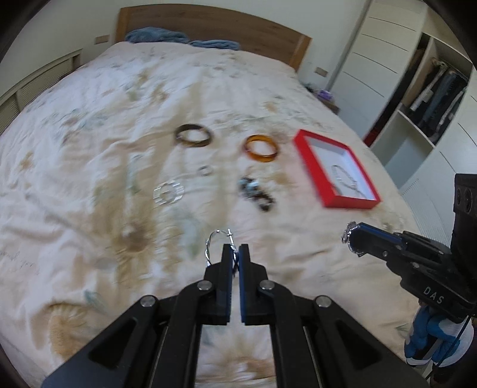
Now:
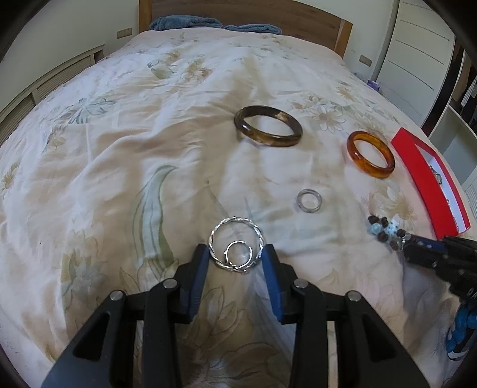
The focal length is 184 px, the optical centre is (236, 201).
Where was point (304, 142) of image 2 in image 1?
[213, 143]
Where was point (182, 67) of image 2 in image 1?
[149, 90]
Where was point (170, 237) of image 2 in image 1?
[140, 182]
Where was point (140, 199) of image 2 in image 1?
[127, 167]
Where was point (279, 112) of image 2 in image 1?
[201, 127]
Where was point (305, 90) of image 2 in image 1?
[230, 109]
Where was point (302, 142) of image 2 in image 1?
[211, 144]
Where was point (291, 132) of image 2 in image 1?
[206, 138]
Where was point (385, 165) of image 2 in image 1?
[269, 153]
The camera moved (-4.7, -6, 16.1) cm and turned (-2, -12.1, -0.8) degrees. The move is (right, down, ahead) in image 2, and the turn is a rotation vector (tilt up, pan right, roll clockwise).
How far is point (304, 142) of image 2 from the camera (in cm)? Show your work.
Match in image 1: (213, 143)
Lens distortion: too large to triangulate
Depth ≈ 18.7 cm
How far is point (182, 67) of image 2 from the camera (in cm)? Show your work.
Match in image 1: (149, 90)
Lens distortion: too large to triangulate
Depth ≈ 31.1 cm
